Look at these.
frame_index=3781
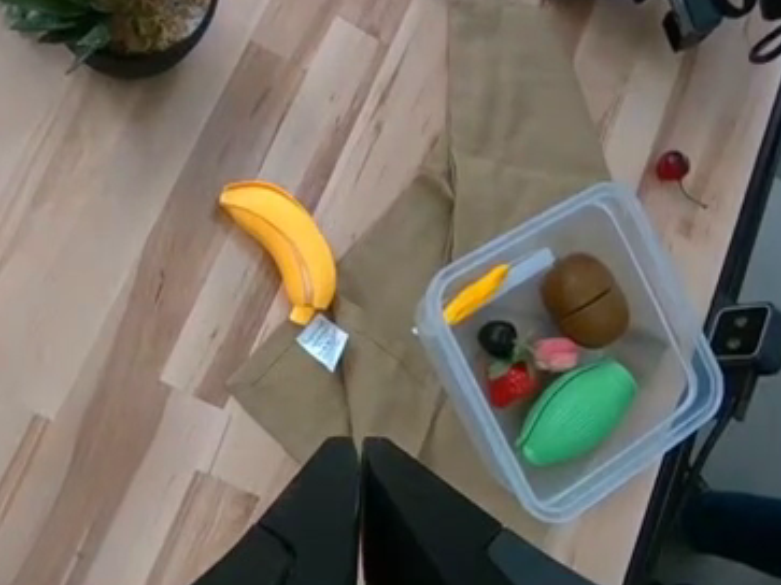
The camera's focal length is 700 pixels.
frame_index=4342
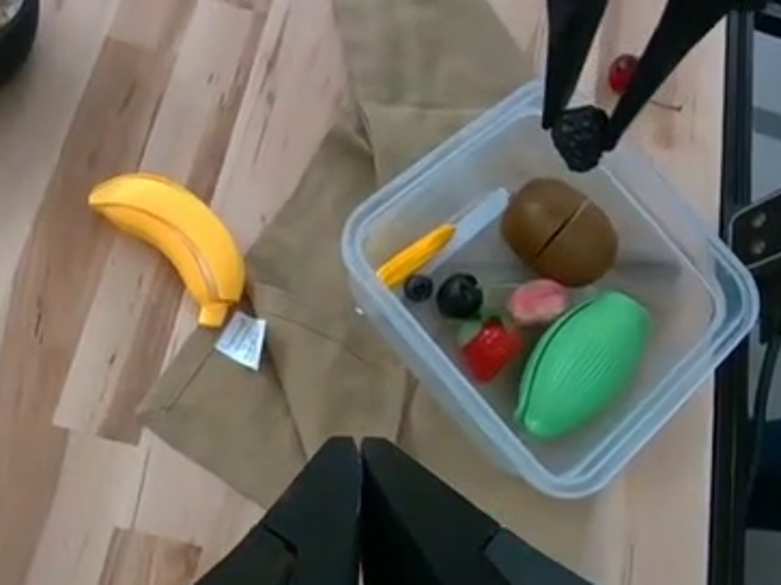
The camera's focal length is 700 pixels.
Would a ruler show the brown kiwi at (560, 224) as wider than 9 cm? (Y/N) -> N
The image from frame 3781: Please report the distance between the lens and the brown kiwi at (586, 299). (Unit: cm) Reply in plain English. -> 46.1 cm, roughly.
